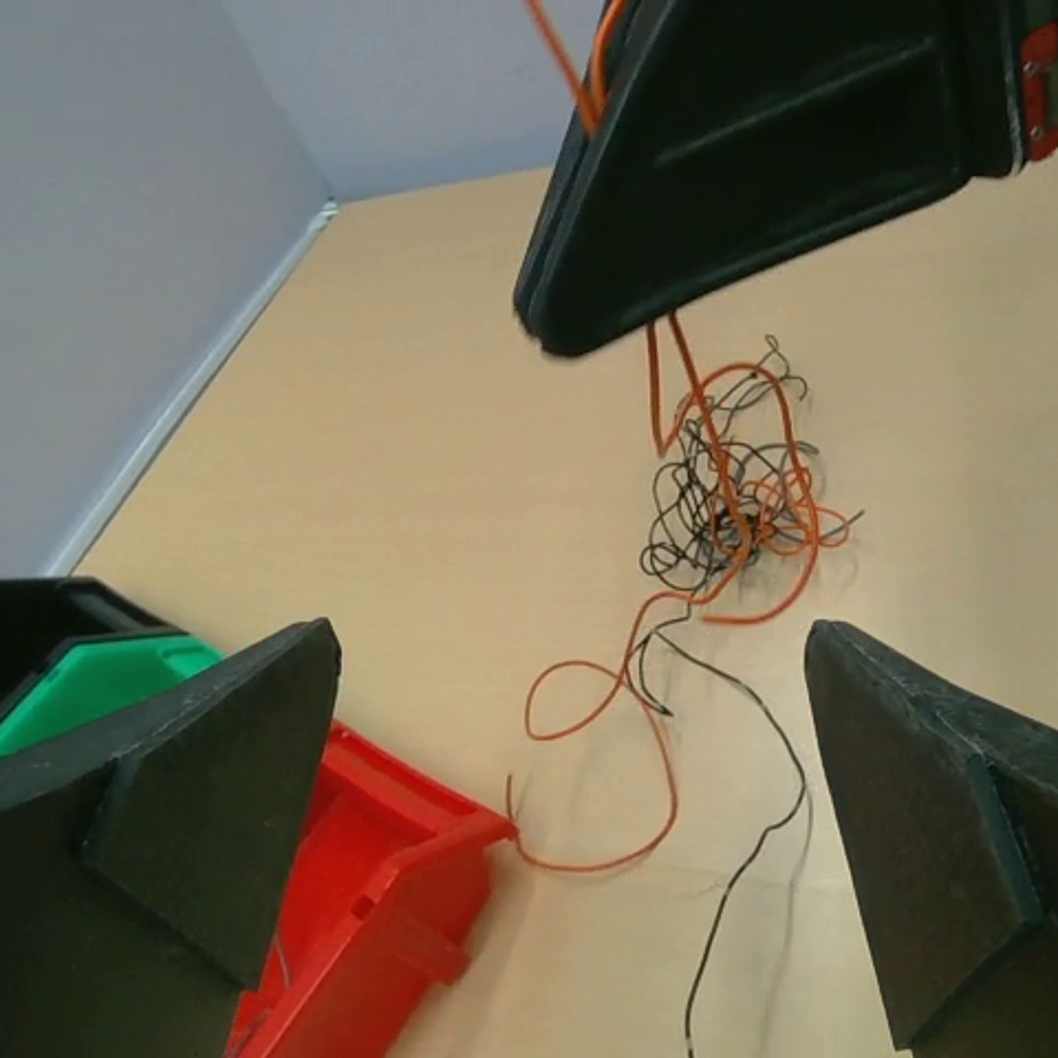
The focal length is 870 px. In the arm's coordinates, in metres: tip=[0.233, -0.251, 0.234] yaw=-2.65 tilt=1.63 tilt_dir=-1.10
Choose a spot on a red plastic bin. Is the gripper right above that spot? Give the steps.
Red plastic bin: at (389, 882)
Going straight down, the gripper lands at: (799, 986)
Error right in the image: about -0.121 m
Error up in the image: about 0.023 m
Image right, in the arm's axes = (cos(yaw), sin(yaw)) = (cos(-2.65), sin(-2.65)) = (-0.882, -0.472)
Image up, in the arm's axes = (-sin(yaw), cos(yaw)) = (0.472, -0.882)
Move = error right * image right + error up * image up = -0.121 * (-0.882, -0.472) + 0.023 * (0.472, -0.882) = (0.118, 0.037) m
New position = tip + move = (0.233, -0.251) + (0.118, 0.037) = (0.351, -0.214) m
Length of the move = sqrt(0.118^2 + 0.037^2) = 0.124 m
Lined up (within 0.02 m)? 0.124 >= 0.02, so no
